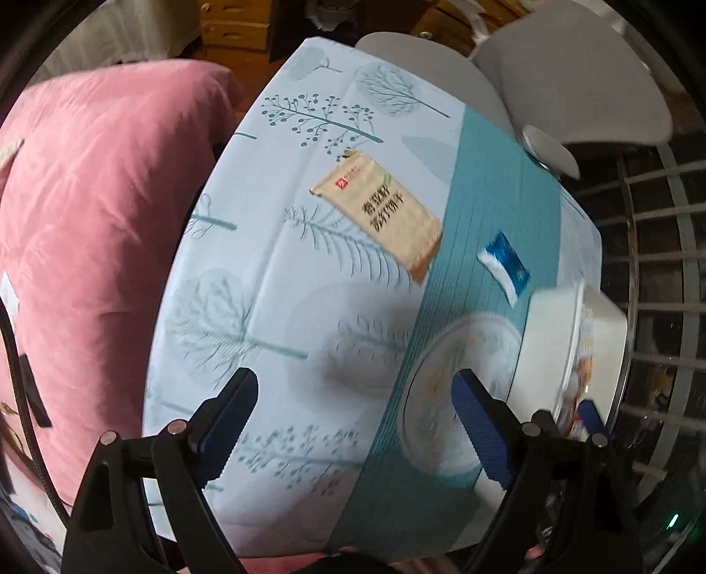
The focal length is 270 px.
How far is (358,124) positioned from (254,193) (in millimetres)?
133

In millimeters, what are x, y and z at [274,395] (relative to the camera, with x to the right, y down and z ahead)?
(-68, 84, 223)

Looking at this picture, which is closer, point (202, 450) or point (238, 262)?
point (202, 450)

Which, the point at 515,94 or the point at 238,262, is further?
the point at 515,94

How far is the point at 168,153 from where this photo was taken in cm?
32.1

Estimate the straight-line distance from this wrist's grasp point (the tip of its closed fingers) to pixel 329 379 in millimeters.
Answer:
114

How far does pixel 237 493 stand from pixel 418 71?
0.863 metres

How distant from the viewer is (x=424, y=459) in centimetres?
26.7

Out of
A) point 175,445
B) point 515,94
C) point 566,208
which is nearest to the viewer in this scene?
point 175,445

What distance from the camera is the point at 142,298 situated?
1.257 feet

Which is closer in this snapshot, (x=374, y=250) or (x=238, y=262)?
(x=238, y=262)

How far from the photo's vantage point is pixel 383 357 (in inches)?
9.90

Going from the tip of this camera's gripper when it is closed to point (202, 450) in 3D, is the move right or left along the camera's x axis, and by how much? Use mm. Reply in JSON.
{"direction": "left", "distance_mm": 44}

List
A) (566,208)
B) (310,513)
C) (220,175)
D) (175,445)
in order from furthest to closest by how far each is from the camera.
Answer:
(566,208), (310,513), (220,175), (175,445)

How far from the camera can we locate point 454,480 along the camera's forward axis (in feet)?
0.924

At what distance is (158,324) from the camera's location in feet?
0.638

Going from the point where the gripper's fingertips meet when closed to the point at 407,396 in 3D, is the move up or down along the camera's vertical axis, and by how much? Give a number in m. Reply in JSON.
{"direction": "down", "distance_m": 0.063}

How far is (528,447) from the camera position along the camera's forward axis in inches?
2.38

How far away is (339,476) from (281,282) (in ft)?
0.667

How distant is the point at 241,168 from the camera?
0.214 metres

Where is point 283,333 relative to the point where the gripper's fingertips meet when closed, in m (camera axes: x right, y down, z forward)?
(-0.058, -0.006, 0.096)

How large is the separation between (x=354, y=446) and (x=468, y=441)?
152mm

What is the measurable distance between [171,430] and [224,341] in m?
0.155

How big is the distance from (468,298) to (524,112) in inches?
24.40

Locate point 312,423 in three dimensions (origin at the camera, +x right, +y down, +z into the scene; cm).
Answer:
(-3.6, 11.4, 23.2)

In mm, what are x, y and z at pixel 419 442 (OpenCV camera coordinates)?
(75, 156, 264)

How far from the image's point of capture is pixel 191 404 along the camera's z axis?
20.2 centimetres
